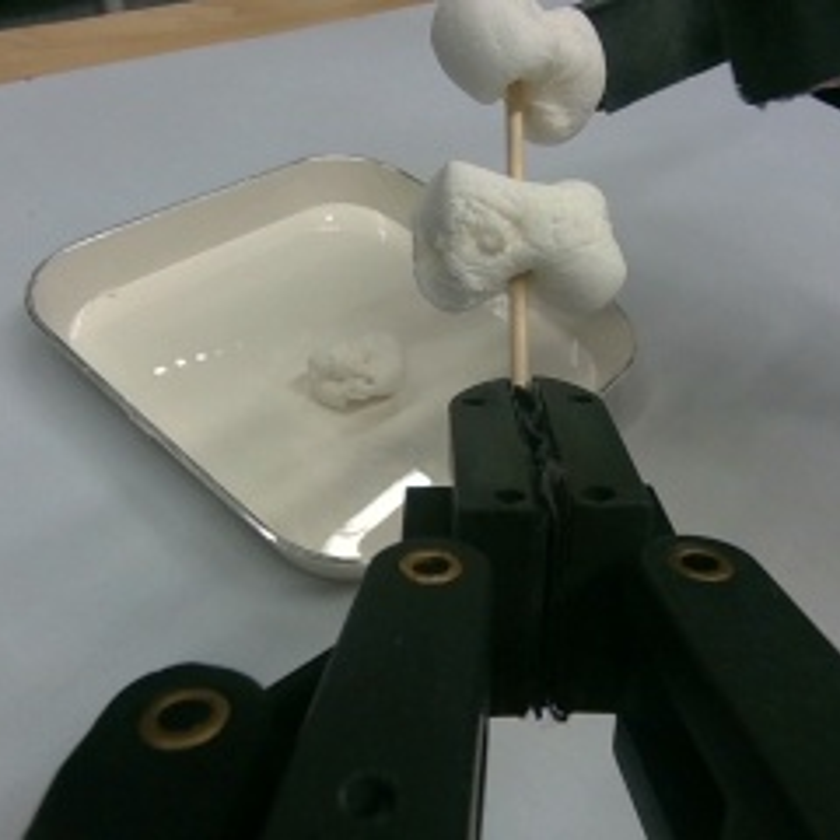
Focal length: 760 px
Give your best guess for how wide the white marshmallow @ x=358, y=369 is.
The width of the white marshmallow @ x=358, y=369 is 1.9 cm.
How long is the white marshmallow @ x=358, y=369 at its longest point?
The true length of the white marshmallow @ x=358, y=369, not its pixel size, is 2.9 cm.
